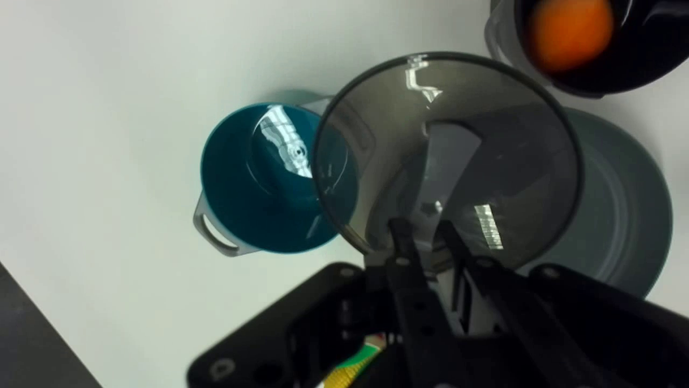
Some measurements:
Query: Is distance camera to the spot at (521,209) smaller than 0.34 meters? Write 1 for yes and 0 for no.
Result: 1
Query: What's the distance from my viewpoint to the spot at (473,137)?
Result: 0.165 meters.
